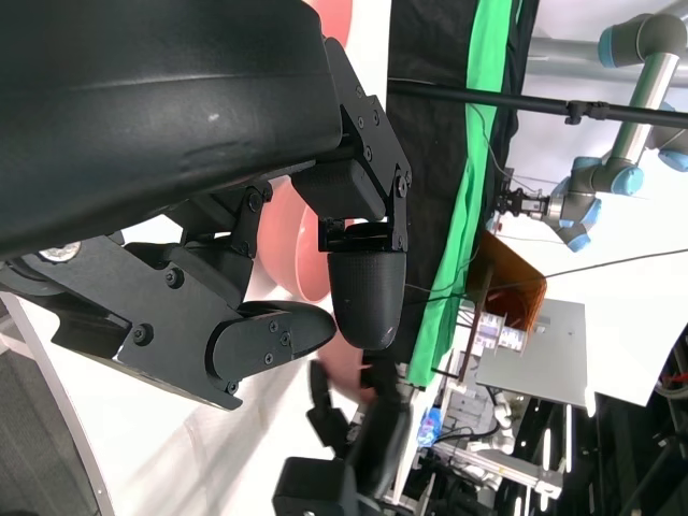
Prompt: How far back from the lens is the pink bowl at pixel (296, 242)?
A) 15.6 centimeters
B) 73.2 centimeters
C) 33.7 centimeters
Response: C

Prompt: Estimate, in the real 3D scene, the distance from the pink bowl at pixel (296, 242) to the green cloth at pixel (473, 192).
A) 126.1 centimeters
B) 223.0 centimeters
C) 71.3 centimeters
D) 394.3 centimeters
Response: C

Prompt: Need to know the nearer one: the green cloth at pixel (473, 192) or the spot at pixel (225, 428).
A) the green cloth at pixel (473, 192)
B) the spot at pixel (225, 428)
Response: B

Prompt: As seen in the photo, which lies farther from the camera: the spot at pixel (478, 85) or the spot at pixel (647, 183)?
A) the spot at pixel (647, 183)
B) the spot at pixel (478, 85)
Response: A

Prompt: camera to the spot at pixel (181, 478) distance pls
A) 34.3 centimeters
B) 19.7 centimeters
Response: A

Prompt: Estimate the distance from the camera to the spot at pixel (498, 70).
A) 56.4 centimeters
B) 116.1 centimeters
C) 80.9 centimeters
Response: C

